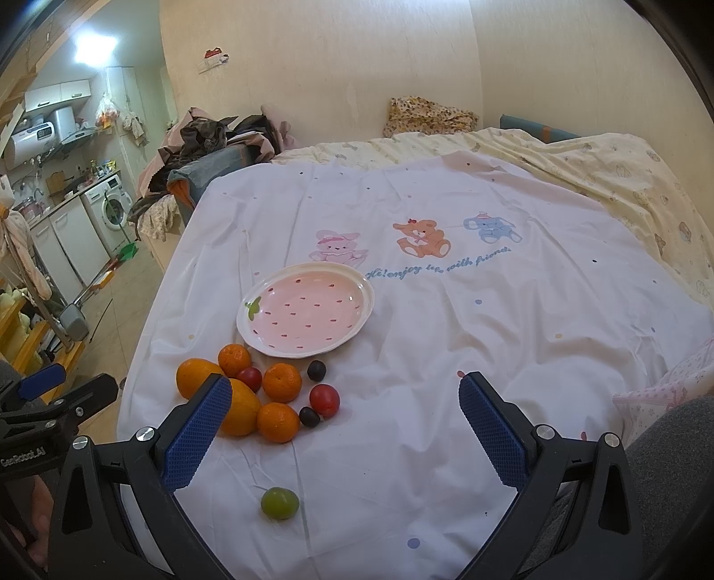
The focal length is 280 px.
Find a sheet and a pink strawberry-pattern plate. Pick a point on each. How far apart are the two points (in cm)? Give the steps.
Sheet: pixel (491, 312), depth ≈ 33.9 cm
Pink strawberry-pattern plate: pixel (364, 312), depth ≈ 36.7 cm
Gap in the image plane ≈ 17.4 cm
Depth gap = 36.7 − 33.9 = 2.8 cm
Distance = √(gap in the image plane² + depth gap²) = √(17.4² + 2.8²) = 17.6 cm
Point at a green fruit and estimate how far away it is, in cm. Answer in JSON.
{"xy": [280, 503], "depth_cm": 17.4}
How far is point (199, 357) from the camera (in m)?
0.334
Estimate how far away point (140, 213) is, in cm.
77.1
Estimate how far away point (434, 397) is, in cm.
26.3
